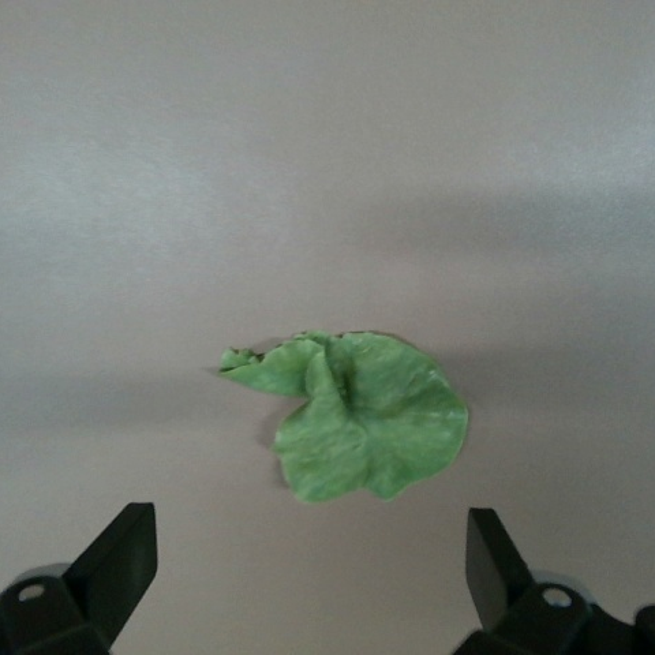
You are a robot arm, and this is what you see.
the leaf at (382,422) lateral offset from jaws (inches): right 1.3
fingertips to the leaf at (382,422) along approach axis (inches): 5.7
